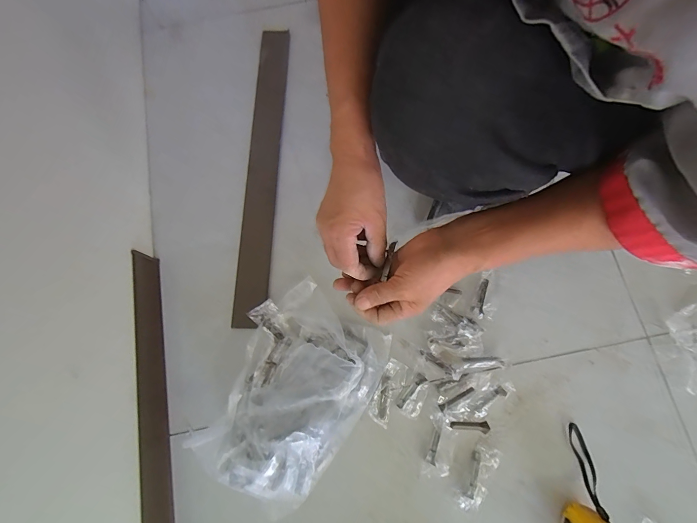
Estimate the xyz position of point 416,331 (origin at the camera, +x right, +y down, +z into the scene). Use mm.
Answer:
(110, 113, 518)

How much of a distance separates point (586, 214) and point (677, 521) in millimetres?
509

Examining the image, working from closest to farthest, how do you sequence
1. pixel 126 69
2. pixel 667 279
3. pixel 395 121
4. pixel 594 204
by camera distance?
1. pixel 395 121
2. pixel 594 204
3. pixel 667 279
4. pixel 126 69

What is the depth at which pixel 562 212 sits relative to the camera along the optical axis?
0.295 m

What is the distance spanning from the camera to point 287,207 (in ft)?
1.883

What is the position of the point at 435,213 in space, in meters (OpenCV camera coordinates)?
(0.145, -0.079, 0.535)

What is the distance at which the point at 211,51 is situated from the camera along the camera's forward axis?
2.282ft

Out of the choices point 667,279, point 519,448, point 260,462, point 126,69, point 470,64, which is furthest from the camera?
point 126,69

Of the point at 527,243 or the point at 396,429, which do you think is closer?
the point at 527,243

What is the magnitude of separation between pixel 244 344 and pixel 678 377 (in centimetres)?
68.3

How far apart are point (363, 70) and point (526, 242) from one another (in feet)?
0.731

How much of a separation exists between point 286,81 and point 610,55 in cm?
59.8

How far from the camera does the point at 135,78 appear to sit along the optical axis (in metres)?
0.636

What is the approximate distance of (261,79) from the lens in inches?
25.81

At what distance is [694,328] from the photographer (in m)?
0.510

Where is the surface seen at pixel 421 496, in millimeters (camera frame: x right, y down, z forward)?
(107, 341, 467)

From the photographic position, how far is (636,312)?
523 mm

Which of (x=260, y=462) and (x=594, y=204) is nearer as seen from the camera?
(x=594, y=204)

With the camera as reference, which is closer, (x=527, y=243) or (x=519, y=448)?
(x=527, y=243)

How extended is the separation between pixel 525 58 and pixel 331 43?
0.195 meters

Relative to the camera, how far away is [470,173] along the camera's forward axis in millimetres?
224

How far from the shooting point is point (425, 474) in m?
0.471

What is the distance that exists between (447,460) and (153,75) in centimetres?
89.2
